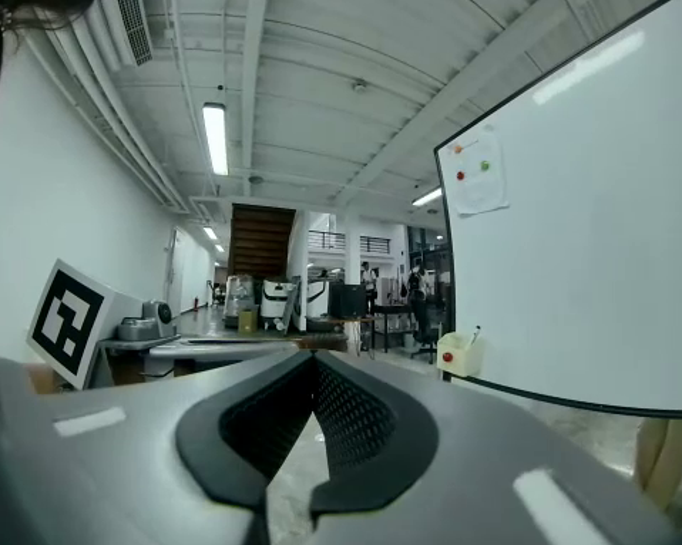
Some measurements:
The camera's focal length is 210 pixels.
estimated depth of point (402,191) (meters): 3.45
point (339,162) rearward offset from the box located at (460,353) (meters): 2.08
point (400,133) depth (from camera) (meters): 2.01
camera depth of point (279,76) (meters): 1.28
